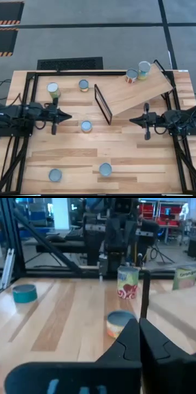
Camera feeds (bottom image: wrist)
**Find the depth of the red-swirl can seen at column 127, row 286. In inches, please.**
That's 20.3 inches.

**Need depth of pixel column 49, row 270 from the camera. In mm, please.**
744 millimeters.

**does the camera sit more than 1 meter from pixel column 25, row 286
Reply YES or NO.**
NO

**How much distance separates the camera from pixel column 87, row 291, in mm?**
Close to 584 millimeters.

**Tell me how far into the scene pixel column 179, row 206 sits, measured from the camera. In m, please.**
About 3.956 meters from the camera.

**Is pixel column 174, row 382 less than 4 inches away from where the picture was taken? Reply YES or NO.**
YES

